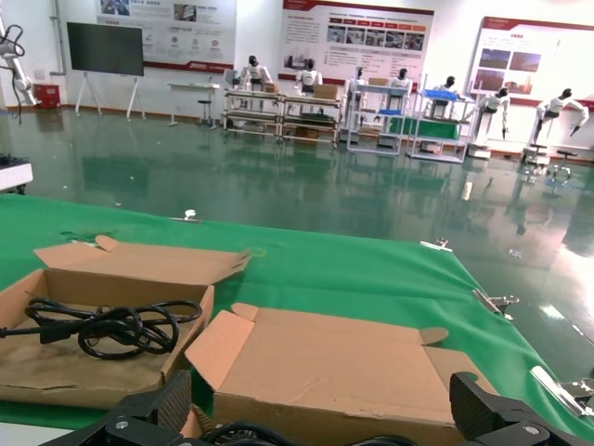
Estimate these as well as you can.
[request] Distance of the spot at pixel (230,107) from the lens (meters)? Digits only.
[reply] 6.18
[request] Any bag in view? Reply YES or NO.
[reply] NO
[request] Which is nearest the camera out of the lid located at (343,362) and the spot at pixel (202,178)? Answer "absent" if you can't see it.
[reply] lid located at (343,362)
